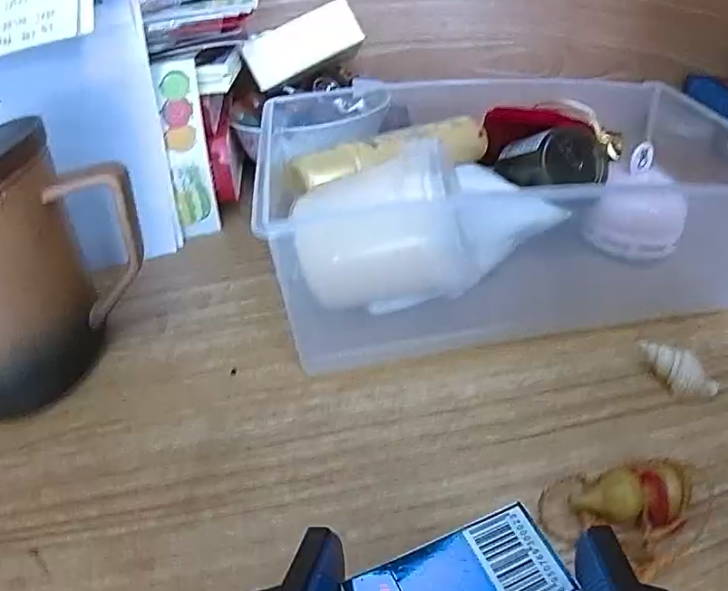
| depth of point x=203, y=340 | 25.5 cm |
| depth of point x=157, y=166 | 30.2 cm |
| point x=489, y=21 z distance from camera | 40.0 cm |
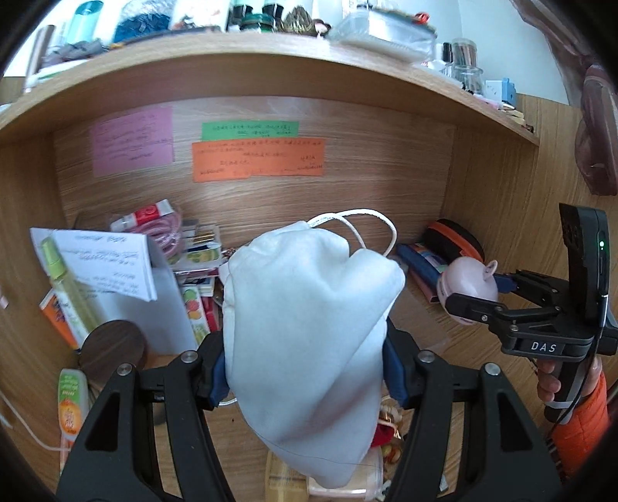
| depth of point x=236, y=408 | 23.6 cm |
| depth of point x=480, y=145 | 35.9 cm |
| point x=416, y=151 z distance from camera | 41.7 cm |
